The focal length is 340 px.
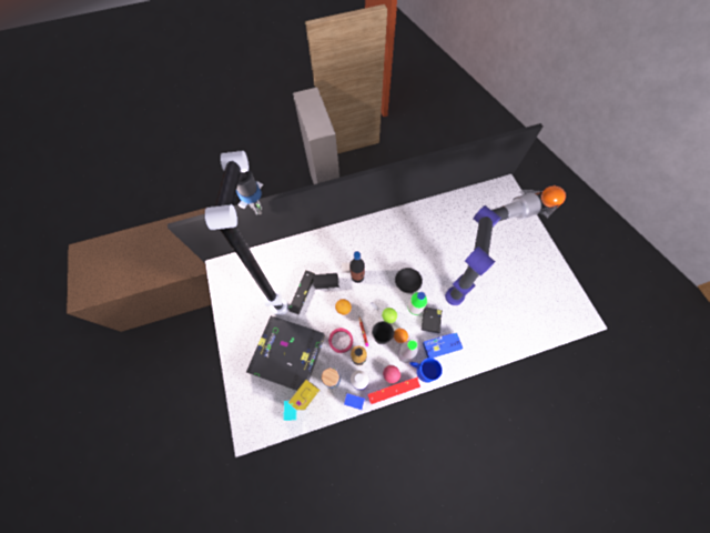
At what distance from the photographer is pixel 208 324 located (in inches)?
91.00

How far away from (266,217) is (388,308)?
0.616 meters

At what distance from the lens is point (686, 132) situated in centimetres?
198.2

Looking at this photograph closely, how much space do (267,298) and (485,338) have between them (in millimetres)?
873

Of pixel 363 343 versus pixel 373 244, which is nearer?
pixel 363 343

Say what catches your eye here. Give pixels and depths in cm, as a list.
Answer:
- bowl (408, 280): 146.4 cm
- box (304, 395): 112.6 cm

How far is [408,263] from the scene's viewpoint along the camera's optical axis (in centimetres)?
149.9

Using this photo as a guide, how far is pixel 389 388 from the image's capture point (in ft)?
4.123

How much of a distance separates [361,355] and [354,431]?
3.500 feet

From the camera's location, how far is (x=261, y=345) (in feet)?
4.287

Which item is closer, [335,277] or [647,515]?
[335,277]

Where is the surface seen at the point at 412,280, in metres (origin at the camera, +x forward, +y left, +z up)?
(1.464, -0.247, -0.060)

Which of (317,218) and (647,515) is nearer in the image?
(317,218)

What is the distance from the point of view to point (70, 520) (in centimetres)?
188.9

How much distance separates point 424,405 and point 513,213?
1.414 m

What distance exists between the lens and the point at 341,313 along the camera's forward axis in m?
1.373

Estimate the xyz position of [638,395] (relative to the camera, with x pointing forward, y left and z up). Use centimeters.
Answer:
(208.2, -174.3, -79.5)

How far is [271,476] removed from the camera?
195.2cm
